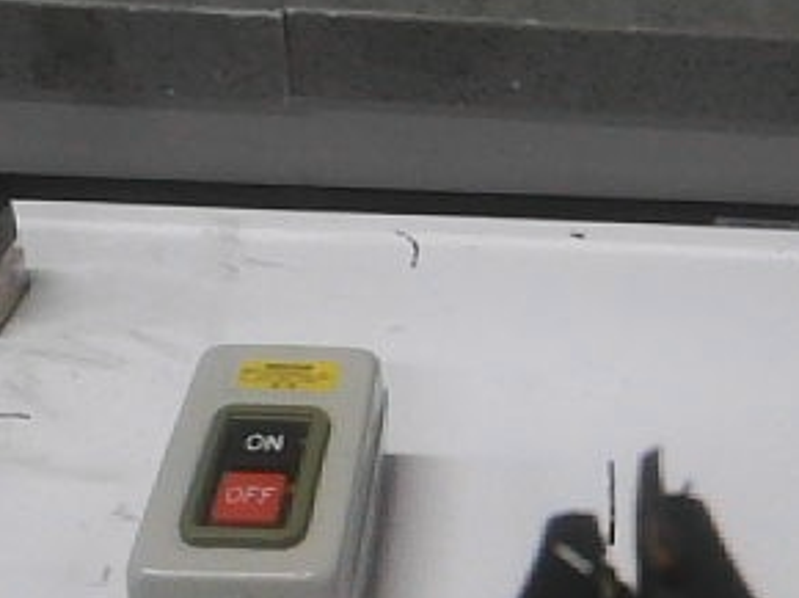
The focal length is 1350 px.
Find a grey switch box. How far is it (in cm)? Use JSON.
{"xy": [257, 535], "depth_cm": 35.4}
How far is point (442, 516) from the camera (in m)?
0.437
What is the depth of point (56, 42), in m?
0.523
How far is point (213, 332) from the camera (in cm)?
50.8
